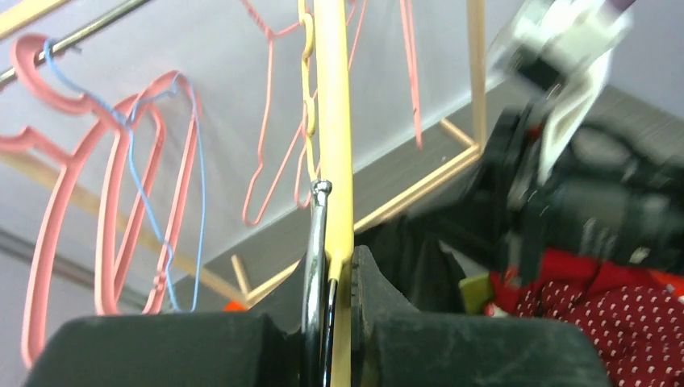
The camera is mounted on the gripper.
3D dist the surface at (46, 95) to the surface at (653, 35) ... 95.5 cm
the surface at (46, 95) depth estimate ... 32.2 cm
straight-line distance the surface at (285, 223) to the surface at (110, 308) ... 53.8 cm
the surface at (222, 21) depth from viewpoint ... 55.4 cm
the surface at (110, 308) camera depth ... 31.5 cm
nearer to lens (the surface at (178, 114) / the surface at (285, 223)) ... the surface at (178, 114)
